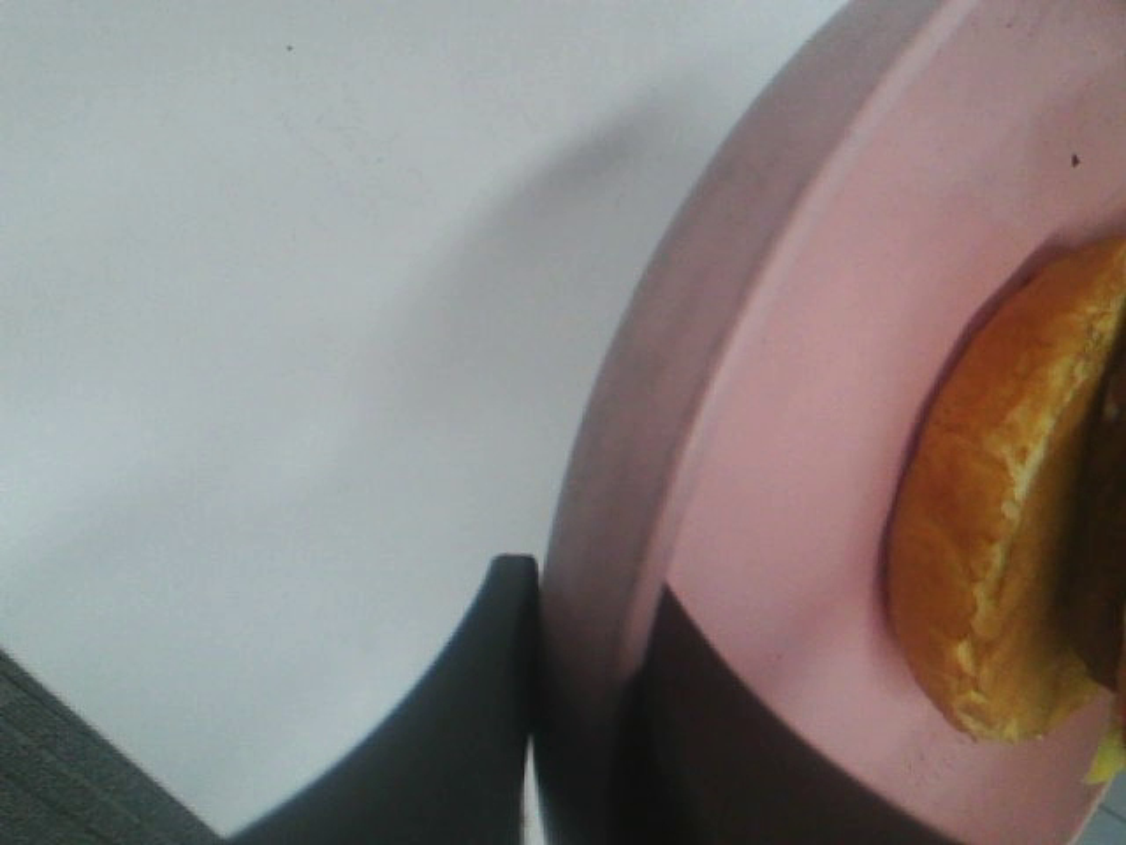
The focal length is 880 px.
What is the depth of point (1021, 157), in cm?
14.2
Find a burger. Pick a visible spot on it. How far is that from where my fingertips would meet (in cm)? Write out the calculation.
Where the fingertips would meet: at (564, 618), depth ≈ 12.0 cm
Burger: at (1003, 530), depth ≈ 14.4 cm
Forward = object depth - fingertip depth = 14.4 - 12.0 = 2.4 cm
Right of the fingertips ≈ 7.1 cm
Down from the fingertips ≈ -0.8 cm
Distance = √(forward² + right² + down²) = √(2.4² + 7.1² + (-0.8)²) = 7.5 cm
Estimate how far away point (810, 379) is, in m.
0.134
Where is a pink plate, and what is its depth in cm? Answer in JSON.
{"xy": [792, 405], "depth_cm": 13.3}
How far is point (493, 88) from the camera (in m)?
0.240
